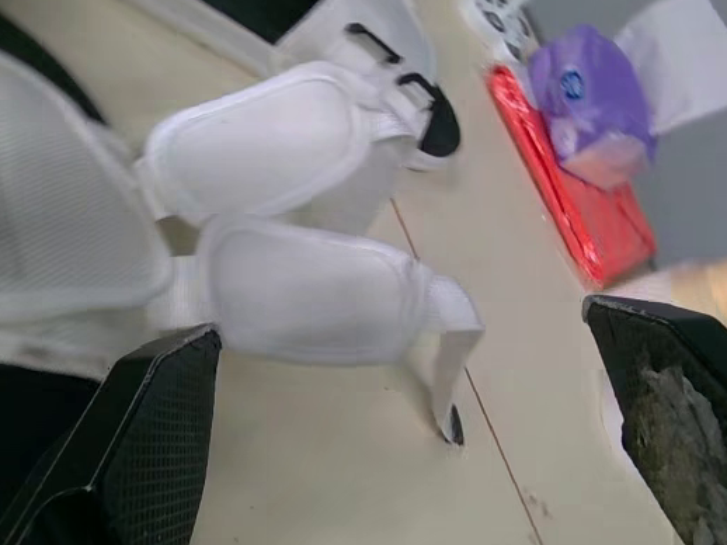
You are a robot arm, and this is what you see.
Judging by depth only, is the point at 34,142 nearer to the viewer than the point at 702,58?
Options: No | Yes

Yes

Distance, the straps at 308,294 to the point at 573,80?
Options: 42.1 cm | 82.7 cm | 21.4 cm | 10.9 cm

42.1 cm

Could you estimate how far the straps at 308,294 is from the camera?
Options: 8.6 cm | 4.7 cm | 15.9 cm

15.9 cm

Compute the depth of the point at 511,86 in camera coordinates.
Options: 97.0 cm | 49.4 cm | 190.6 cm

49.4 cm

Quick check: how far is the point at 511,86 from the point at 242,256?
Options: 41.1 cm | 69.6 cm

41.1 cm

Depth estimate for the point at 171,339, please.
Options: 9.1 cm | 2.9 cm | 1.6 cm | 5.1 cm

9.1 cm

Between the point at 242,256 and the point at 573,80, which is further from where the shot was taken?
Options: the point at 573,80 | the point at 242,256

the point at 573,80

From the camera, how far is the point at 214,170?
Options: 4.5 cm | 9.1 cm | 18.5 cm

18.5 cm

